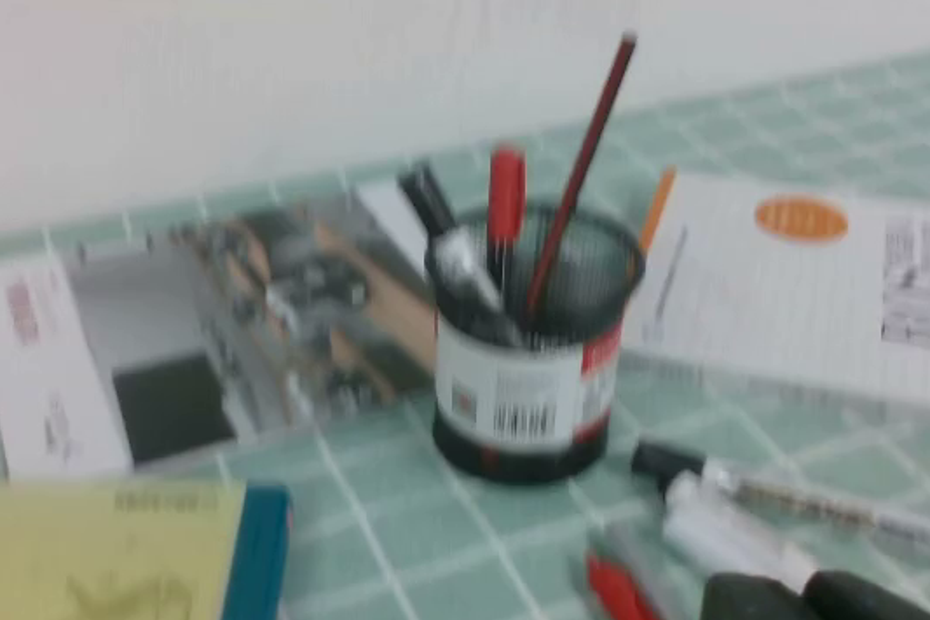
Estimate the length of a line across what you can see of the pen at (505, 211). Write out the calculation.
Real span ≈ 6.2 cm
Endpoints: (502, 296), (509, 147)
Span in the image = √((509 − 502)² + (296 − 147)²) = 149 px
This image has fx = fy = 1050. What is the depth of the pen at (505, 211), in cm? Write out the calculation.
Depth = focal length × real span / span in the image = 1050 × 6.2 / 149 = 43.7 cm
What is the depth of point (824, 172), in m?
0.695
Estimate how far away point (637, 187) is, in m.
0.691
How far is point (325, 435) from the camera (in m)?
0.515
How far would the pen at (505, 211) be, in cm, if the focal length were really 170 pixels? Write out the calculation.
Depth = focal length × real span / span in the image = 170 × 6.2 / 149 = 7.1 cm
